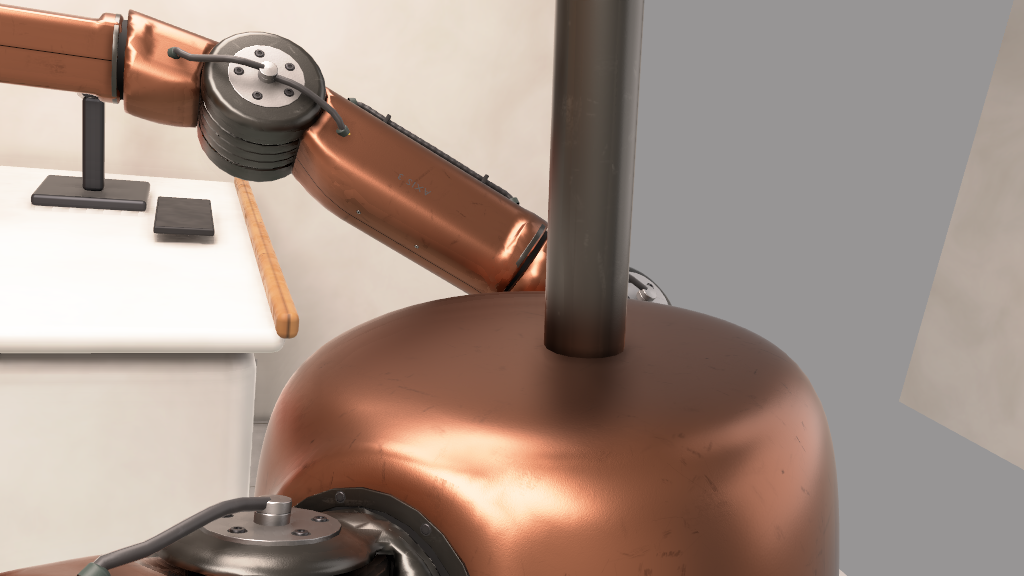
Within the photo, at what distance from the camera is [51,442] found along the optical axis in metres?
1.398

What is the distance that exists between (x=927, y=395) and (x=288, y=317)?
365.5cm

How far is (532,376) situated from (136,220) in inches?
71.99

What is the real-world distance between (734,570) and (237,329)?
1188 mm

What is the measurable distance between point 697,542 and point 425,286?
279.6cm

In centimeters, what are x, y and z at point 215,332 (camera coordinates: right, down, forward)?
(-50.6, 7.6, 140.8)

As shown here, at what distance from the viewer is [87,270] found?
1.607 meters

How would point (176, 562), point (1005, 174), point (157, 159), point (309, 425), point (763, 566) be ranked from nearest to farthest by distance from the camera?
1. point (176, 562)
2. point (763, 566)
3. point (309, 425)
4. point (157, 159)
5. point (1005, 174)

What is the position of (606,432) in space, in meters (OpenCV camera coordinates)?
(0.046, 0.071, 0.405)

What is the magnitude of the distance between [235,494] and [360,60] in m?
1.712

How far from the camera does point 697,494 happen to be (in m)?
0.387

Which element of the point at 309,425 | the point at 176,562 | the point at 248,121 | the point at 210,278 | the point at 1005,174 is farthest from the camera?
the point at 1005,174

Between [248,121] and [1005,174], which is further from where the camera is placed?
[1005,174]

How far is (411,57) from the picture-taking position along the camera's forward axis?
2.868m

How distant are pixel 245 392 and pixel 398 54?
1673 mm

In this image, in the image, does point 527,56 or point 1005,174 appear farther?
point 1005,174

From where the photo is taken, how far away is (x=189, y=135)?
2692 mm

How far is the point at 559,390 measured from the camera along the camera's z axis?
1.484 ft

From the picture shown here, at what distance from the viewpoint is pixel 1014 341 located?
3687 mm

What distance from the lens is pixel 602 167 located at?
47.8 cm

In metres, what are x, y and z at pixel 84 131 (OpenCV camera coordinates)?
(-1.077, -0.394, 2.081)

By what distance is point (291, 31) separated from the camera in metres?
2.706
